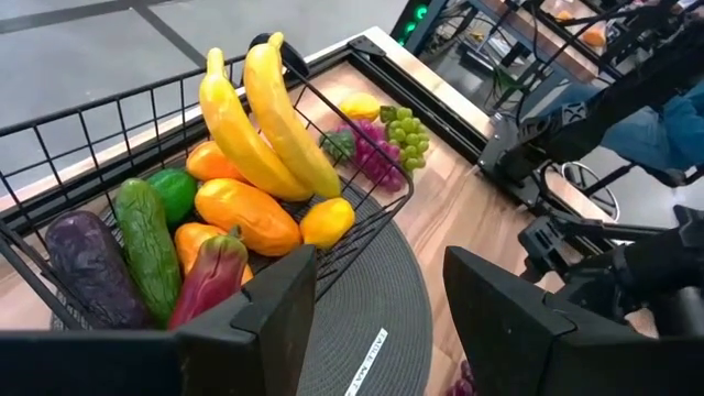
How far must the end effector move forward until its tips are level with the red pepper?
Roughly 13.9 centimeters.

Am I, at my fingertips, closer than 10 centimeters to the cucumber at (152,259)? Return a boolean.
False

What is the up/down distance the TCP must travel in the tool frame to align with the red pepper?
Down 9.4 centimeters.

